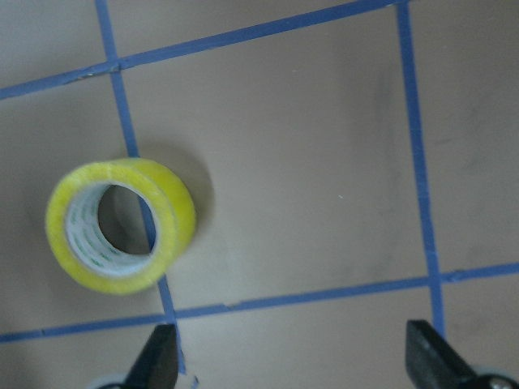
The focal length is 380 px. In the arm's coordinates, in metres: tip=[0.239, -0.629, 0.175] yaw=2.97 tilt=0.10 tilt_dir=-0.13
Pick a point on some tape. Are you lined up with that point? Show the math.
Tape: pixel (105, 269)
Spot straight below the gripper: (296, 239)
Offset right in the image ≈ -0.159 m
Offset up in the image ≈ -0.018 m
Image right, in the arm's axes = (cos(yaw), sin(yaw)) = (cos(2.97), sin(2.97)) = (-0.985, 0.171)
Image up, in the arm's axes = (-sin(yaw), cos(yaw)) = (-0.171, -0.985)
Move = offset right * image right + offset up * image up = -0.159 * (-0.985, 0.171) + (-0.018) * (-0.171, -0.985) = (0.160, -0.009) m
Target = tip + move = (0.239, -0.629) + (0.160, -0.009) = (0.399, -0.638) m
Length of the move = sqrt(0.160^2 + (-0.009)^2) = 0.160 m
Lined up (within 0.02 m)? 0.160 >= 0.02, so no
